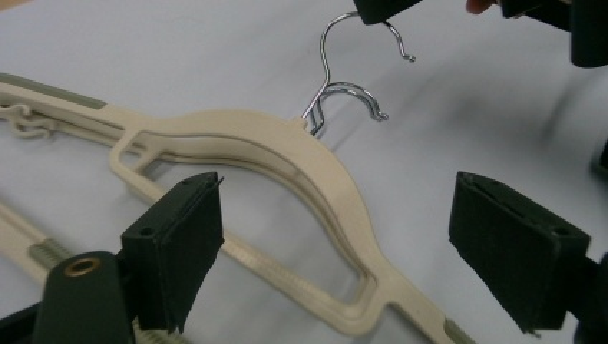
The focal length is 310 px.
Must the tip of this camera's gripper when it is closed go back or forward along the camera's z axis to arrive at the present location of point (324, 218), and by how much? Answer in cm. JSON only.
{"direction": "forward", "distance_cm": 6.6}

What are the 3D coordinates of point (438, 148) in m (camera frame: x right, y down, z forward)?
(0.094, -0.017, 0.218)

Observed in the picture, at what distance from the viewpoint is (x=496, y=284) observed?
0.08 m

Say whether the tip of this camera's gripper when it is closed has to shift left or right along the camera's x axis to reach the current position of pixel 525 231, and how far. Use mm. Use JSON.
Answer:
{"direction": "right", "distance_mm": 42}

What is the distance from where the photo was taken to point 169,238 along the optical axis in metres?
0.07

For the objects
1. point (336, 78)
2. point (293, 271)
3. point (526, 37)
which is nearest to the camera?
point (293, 271)

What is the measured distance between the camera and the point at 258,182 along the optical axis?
0.19m

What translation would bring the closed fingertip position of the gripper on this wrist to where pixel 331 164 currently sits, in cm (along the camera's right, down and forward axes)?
(0.4, -1.1, 3.9)

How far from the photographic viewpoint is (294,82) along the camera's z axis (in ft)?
0.80

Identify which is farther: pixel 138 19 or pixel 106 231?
pixel 138 19

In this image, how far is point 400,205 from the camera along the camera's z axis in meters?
0.19

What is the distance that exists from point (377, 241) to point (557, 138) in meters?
0.17

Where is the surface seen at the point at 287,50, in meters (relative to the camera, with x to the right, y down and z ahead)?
(-0.014, -0.104, 0.266)

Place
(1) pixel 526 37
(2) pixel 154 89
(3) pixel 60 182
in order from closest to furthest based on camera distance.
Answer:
1. (3) pixel 60 182
2. (2) pixel 154 89
3. (1) pixel 526 37

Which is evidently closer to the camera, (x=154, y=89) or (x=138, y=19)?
(x=154, y=89)

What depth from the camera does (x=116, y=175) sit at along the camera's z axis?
18.4 centimetres

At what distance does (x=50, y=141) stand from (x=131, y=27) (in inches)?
5.02

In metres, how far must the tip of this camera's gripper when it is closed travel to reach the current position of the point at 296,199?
0.08

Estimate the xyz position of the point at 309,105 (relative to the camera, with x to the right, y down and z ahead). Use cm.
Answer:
(0.3, -5.0, 23.1)

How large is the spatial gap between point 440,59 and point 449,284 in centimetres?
19.8

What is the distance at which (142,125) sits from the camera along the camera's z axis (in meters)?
0.19

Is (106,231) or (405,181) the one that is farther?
(405,181)

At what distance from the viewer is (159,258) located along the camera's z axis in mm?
65

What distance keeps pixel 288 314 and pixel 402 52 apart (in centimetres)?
23.2

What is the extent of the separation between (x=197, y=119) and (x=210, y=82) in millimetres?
80

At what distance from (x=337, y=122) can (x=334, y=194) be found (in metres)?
0.09

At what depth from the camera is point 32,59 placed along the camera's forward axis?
0.24 meters
